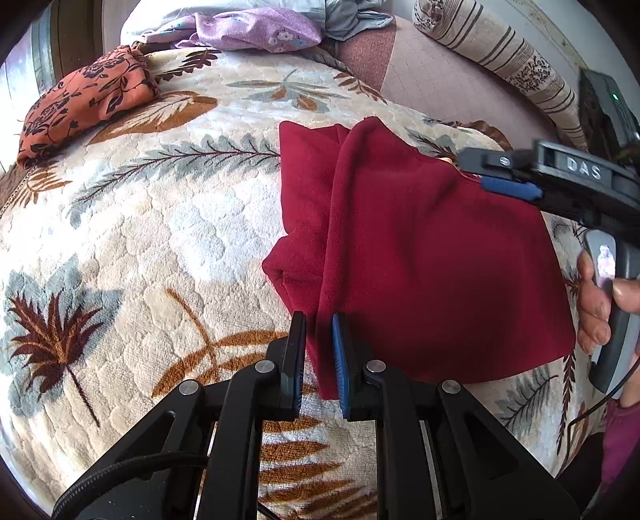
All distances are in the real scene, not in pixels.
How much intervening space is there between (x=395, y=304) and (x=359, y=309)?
0.077ft

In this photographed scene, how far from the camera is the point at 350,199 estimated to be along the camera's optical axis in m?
0.16

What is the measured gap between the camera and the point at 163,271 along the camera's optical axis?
13.8 centimetres

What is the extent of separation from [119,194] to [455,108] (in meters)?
0.61

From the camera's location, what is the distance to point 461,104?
39.9cm

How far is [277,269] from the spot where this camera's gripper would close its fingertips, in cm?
4.2

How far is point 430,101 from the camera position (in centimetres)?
40.9

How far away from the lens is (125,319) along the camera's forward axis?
114 mm

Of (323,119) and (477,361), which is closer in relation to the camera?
(477,361)

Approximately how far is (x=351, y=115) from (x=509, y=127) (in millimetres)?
463

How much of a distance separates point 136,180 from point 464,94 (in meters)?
0.61

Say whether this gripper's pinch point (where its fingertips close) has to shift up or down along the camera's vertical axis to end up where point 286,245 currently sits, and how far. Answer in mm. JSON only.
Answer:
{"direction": "up", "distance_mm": 45}

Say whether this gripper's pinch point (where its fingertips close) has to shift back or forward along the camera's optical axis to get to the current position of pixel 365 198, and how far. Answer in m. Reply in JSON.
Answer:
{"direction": "forward", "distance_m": 0.034}

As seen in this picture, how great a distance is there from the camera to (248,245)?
0.16m

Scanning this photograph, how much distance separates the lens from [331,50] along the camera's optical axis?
0.38m

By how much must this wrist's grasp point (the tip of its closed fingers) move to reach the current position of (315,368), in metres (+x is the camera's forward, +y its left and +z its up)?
(0.001, 0.000, -0.026)

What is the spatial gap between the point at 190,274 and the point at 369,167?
0.15 meters

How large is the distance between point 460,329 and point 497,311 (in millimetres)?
40

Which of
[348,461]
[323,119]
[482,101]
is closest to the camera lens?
[348,461]

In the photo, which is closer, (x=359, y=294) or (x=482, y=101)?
(x=359, y=294)

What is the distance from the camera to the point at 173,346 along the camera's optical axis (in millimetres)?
118

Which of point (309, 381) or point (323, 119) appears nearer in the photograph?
point (309, 381)

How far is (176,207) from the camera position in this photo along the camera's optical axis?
16.4cm

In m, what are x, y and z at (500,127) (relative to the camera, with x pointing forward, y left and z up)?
(0.414, -0.454, 0.332)

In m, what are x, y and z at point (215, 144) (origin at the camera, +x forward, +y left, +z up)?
(0.206, 0.098, 0.114)

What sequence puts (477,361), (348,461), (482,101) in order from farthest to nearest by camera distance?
(482,101) > (477,361) > (348,461)

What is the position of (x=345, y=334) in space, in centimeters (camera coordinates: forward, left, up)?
(10.0, -1.2, -3.0)
